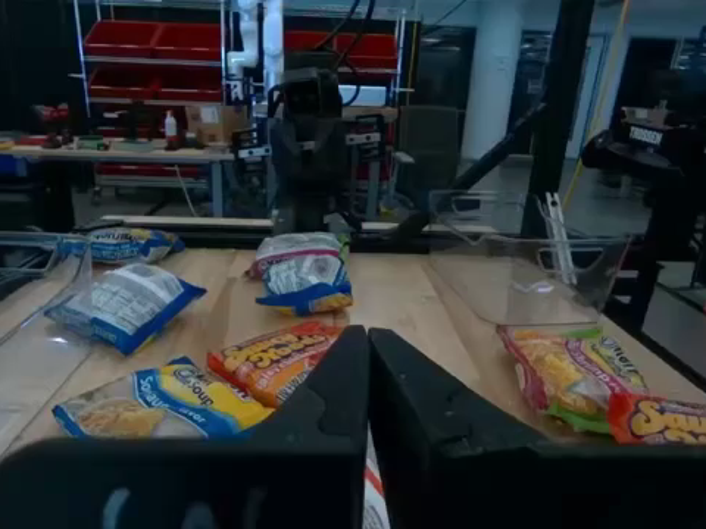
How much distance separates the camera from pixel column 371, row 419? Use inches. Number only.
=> 3.6
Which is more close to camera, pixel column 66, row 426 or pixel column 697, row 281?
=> pixel column 66, row 426
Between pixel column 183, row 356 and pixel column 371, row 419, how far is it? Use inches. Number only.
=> 15.8
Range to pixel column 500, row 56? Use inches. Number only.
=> 189.1
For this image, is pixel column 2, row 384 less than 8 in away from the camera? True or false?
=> False
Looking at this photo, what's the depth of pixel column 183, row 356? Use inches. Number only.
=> 17.7
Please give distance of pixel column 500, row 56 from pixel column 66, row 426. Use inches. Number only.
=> 207.0
